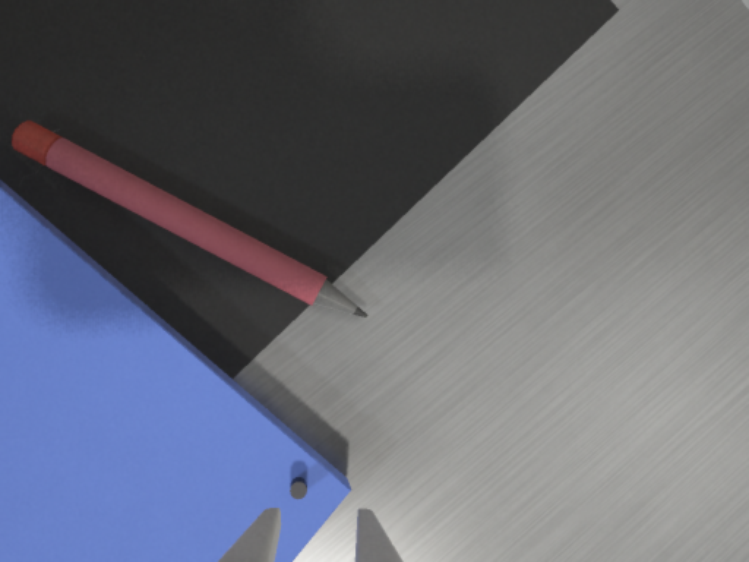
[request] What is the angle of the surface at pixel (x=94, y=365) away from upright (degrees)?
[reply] 90
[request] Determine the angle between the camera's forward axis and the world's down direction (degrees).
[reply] 9
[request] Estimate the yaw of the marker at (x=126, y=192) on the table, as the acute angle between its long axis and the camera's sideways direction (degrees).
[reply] 27
